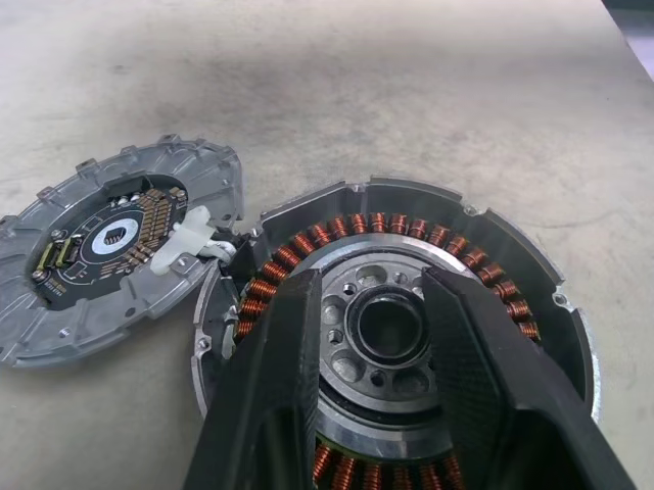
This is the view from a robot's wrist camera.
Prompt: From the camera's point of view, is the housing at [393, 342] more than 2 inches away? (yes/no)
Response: Yes

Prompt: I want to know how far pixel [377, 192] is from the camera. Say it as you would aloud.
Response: Five inches

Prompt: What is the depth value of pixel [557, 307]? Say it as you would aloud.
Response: Four inches

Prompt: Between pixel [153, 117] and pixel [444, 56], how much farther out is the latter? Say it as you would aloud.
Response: One inch

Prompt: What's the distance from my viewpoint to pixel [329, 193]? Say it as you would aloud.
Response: Five inches

